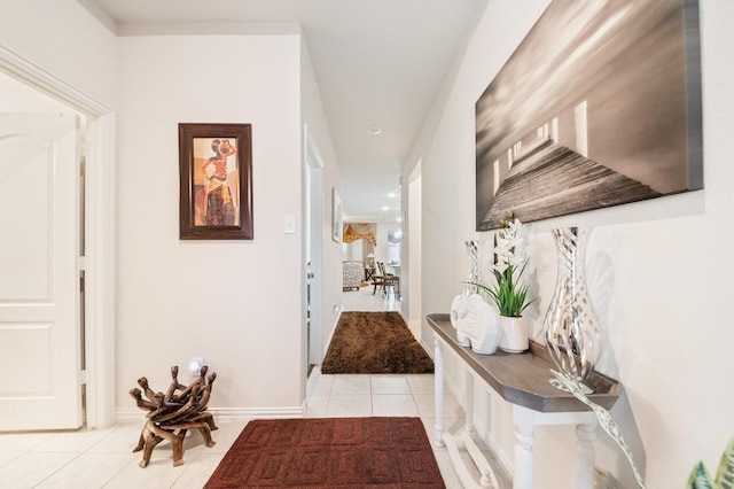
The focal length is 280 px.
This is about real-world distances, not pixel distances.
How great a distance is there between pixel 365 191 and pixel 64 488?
6.11 m

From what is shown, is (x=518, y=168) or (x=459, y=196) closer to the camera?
(x=518, y=168)

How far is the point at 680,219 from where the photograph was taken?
68 cm

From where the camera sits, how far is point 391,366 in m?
2.73

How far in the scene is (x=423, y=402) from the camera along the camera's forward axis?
2.13m

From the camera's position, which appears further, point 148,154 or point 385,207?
point 385,207

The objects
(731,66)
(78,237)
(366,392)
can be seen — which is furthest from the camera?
(366,392)

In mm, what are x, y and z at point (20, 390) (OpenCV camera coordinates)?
(-2158, 910, 1744)

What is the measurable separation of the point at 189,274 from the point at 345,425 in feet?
4.75

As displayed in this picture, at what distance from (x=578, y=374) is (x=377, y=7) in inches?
86.2

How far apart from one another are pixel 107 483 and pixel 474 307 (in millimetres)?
1983

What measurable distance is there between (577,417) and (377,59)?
253 centimetres

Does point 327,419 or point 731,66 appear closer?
point 731,66

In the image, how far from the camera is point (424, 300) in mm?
3227

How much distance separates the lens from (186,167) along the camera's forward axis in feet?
6.23

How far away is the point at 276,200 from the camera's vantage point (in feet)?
6.28

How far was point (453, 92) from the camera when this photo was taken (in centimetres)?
223

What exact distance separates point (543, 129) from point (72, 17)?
258 cm

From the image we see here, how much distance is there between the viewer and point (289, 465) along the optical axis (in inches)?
58.3

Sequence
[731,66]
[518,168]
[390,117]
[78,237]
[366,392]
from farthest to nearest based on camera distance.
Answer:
[390,117] → [366,392] → [78,237] → [518,168] → [731,66]

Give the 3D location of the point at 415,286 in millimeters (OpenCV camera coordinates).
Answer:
(765, 657, 4398)

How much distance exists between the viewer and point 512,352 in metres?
1.14

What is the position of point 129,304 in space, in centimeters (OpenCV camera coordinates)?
(-161, 41, 190)
